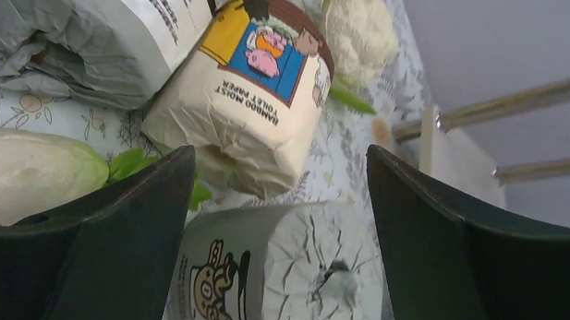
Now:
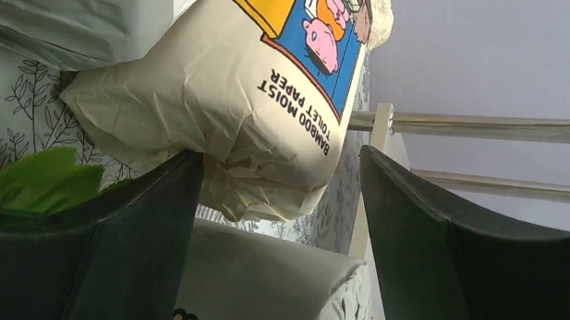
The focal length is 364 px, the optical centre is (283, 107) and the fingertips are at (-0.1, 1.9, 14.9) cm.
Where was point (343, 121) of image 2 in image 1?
[294, 105]
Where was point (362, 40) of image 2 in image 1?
[308, 54]
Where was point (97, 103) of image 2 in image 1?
[154, 127]
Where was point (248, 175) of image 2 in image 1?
[236, 150]
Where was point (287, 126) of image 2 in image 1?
[236, 108]
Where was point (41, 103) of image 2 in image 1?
[134, 138]
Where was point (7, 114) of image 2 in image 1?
[118, 145]
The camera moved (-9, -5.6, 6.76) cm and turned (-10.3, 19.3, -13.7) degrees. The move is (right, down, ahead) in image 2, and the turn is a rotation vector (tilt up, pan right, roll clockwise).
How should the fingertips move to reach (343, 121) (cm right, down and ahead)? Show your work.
Match in image 1: (294, 105)
Lens distortion: small
Corrected for the turn = (294, 105) rotated by (10.3, -19.3, 13.7) degrees = (176, 25)
Parallax in x = 176 − 343 = -167 px
Pixels from centre = 176 − 283 = -107 px
Depth = (focal length × move right − pixels from centre × move ahead) ÷ parallax = (364 × (-9) − (-107) × 6.76) ÷ (-167) = (-3276 − (-723.32)) ÷ (-167) = -2552.68 ÷ (-167) = 15.3 cm
Right of the camera = (x − centre x) × depth ÷ focal length = (343 − 283) × 15.3 ÷ 364 = 2.5 cm
Down from the camera = (y − centre y) × depth ÷ focal length = (121 − 107) × 15.3 ÷ 364 = 0.6 cm
From the fingertips = (right, down, depth) − fingertips = (2.5, 0.6, 15.3) − (-0.1, 1.9, 14.9) = (2.6, -1.3, 0.4) cm
Between the fingers? maybe
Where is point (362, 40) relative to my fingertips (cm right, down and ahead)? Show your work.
Match in image 1: (308, 54)
Lens distortion: small
Corrected for the turn = (308, 54) rotated by (10.3, -19.3, 13.7) degrees = (204, -25)
Parallax in x = 204 − 362 = -158 px
Pixels from centre = 204 − 283 = -79 px
Depth = (focal length × move right − pixels from centre × move ahead) ÷ parallax = (364 × (-9) − (-79) × 6.76) ÷ (-158) = (-3276 − (-534.04)) ÷ (-158) = -2741.96 ÷ (-158) = 17.4 cm
Right of the camera = (x − centre x) × depth ÷ focal length = (362 − 283) × 17.4 ÷ 364 = 3.8 cm
Down from the camera = (y − centre y) × depth ÷ focal length = (40 − 107) × 17.4 ÷ 364 = -3.2 cm
From the fingertips = (right, down, depth) − fingertips = (3.8, -3.2, 17.4) − (-0.1, 1.9, 14.9) = (3.9, -5.1, 2.5) cm
Between the fingers? no
